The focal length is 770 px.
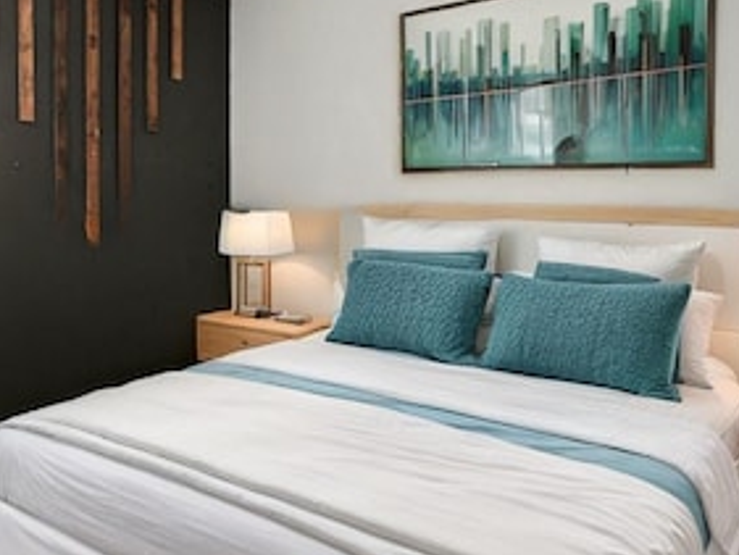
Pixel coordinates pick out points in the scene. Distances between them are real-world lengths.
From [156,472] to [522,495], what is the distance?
879 millimetres

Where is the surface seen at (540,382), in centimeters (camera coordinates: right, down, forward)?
(56, 35, 286)

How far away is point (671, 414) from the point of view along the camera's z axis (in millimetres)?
2571

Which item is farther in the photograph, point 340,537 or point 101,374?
point 101,374

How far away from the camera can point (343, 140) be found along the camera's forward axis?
418 cm

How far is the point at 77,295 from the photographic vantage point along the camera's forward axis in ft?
12.3

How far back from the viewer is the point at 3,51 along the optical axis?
3.25m

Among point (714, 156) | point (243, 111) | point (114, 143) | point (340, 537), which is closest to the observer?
point (340, 537)

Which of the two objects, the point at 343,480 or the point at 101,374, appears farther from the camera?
the point at 101,374

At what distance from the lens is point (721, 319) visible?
324 cm

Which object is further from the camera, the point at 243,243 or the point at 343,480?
the point at 243,243

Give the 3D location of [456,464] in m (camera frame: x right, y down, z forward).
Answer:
(0.20, 0.45, 2.05)

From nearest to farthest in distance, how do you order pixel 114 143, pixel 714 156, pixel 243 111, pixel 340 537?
pixel 340 537, pixel 714 156, pixel 114 143, pixel 243 111

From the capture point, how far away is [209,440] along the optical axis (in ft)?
6.93

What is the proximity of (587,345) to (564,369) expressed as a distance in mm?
116

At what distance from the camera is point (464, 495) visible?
1.87 metres

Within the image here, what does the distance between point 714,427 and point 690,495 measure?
524mm

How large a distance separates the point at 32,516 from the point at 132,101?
2.43m

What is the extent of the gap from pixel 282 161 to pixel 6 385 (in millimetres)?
1913

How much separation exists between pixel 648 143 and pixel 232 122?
7.74 feet

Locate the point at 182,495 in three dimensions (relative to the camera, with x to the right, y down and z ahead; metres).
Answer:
(-0.46, 0.52, 1.88)

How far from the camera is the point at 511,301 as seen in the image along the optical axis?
304cm

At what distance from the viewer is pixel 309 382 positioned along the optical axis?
9.02 feet
